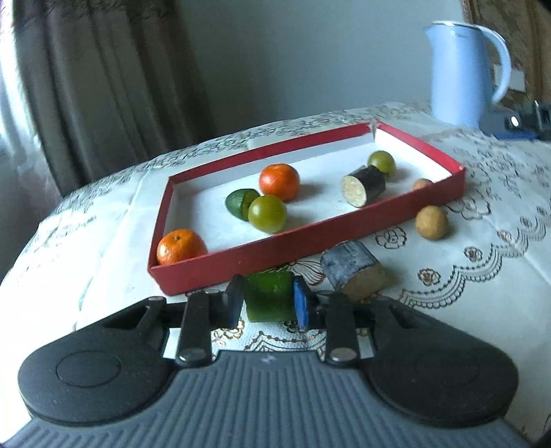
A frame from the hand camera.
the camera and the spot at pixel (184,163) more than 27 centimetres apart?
Yes.
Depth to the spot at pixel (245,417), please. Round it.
Roughly 4 centimetres.
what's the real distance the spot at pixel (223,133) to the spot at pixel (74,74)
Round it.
Somewhere around 84 centimetres.
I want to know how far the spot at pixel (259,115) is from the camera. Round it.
Roughly 116 centimetres from the viewpoint.
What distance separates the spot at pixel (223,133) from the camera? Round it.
Roughly 125 centimetres.
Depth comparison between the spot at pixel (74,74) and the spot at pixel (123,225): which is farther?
Farther: the spot at pixel (74,74)
